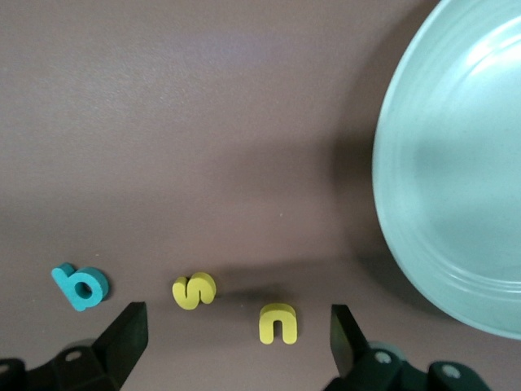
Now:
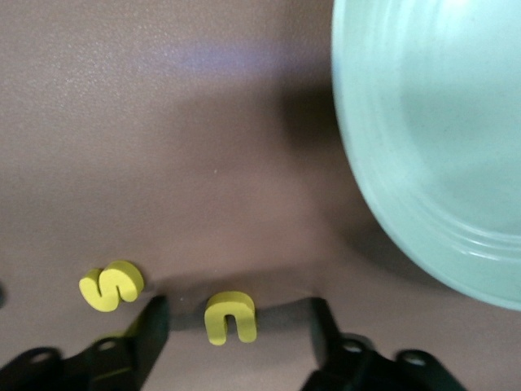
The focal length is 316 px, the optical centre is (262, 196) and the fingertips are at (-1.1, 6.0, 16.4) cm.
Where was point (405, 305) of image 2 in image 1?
[410, 326]
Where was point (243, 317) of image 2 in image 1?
[288, 323]
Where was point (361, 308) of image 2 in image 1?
[376, 325]
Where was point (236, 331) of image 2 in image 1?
[281, 334]
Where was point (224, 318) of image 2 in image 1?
[273, 323]
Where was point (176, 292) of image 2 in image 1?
[238, 300]
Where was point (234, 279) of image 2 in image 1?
[283, 294]
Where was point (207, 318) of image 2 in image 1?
[260, 322]
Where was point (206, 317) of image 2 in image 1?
[260, 321]
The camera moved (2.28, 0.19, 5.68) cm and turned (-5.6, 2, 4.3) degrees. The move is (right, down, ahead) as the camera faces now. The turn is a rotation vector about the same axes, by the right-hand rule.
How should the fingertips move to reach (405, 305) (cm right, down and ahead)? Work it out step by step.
Same point in image 1: (410, 326)
Lens distortion: small
Without the rotation = (410, 326) rotated by (5.6, -2, -4.3) degrees = (400, 279)
Disparity in y = 279 - 305 = -26 px
Pixels from centre = 279 - 196 = 83 px
Depth = (focal length * move down - pixels from centre * move ahead) / disparity = (316 * 0.19 - 83 * 5.68) / (-26) = (60.04 - 471.44) / (-26) = -411.4 / (-26) = 15.8 cm
Right of the camera = (x - centre x) * depth / focal length = (405 - 262) * 15.8 / 316 = 7.2 cm
Down from the camera = (y - centre y) * depth / focal length = (305 - 196) * 15.8 / 316 = 5.5 cm
Offset = (right, down, depth) - fingertips = (7.2, 5.5, 15.8) - (-1.1, 6.0, 16.4) = (8.3, -0.5, -0.6) cm
Between the fingers? no
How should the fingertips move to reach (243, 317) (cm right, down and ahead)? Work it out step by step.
Same point in image 1: (288, 323)
Lens distortion: small
Without the rotation = (288, 323) rotated by (5.6, -2, -4.3) degrees = (284, 286)
Disparity in x = 284 - 243 = 41 px
Pixels from centre = 284 - 262 = 22 px
Depth = (focal length * move right - pixels from centre * move ahead) / disparity = (316 * 2.28 - 22 * 5.68) / 41 = (720.48 - 124.96) / 41 = 595.52 / 41 = 14.5 cm
Right of the camera = (x - centre x) * depth / focal length = (243 - 262) * 14.5 / 316 = -0.9 cm
Down from the camera = (y - centre y) * depth / focal length = (317 - 196) * 14.5 / 316 = 5.6 cm
Offset = (right, down, depth) - fingertips = (-0.9, 5.6, 14.5) - (-1.1, 6.0, 16.4) = (0.2, -0.4, -1.9) cm
Between the fingers? yes
